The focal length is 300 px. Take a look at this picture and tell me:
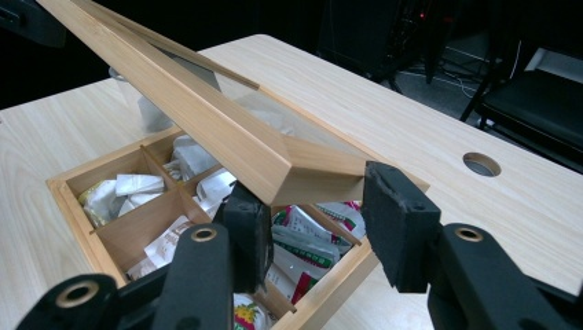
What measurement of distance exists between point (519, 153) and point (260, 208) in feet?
1.642

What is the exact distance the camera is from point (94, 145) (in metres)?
0.394

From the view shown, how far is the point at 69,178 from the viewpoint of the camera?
25.4cm

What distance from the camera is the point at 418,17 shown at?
187.5 cm

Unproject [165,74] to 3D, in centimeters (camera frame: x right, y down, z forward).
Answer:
(-4.1, -3.0, 9.8)

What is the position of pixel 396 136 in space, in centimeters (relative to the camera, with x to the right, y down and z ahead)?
(15.8, -4.2, 44.8)

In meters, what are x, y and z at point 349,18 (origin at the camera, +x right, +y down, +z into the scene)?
(0.339, -0.839, 1.709)

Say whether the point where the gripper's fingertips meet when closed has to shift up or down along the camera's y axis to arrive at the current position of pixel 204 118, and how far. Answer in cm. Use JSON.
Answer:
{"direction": "up", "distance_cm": 2.0}

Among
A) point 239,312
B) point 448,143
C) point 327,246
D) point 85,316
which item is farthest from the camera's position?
point 448,143

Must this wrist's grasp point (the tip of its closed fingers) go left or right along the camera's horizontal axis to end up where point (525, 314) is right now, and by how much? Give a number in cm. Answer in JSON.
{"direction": "right", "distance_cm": 2.7}

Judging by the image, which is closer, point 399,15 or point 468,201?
point 468,201

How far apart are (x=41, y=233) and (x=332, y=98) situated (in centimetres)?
43.0

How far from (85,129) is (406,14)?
1.895m

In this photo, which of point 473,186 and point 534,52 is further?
point 534,52

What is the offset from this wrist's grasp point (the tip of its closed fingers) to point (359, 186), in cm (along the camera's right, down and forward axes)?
(1.7, 0.2, 0.0)

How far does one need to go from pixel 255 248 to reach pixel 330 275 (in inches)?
5.74

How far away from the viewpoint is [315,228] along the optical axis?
0.231 metres

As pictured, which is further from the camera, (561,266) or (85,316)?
(561,266)

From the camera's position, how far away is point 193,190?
0.865 ft

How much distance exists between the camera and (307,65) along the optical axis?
606 mm

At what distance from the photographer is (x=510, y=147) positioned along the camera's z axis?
1.466 feet

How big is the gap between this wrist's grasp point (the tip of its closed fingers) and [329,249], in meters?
0.117

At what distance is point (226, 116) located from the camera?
0.271ft

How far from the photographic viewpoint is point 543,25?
31.90 inches

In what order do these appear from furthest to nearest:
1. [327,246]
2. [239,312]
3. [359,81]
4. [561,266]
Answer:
1. [359,81]
2. [561,266]
3. [327,246]
4. [239,312]

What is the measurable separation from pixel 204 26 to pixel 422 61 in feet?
5.106

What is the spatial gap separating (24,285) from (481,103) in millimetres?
1191
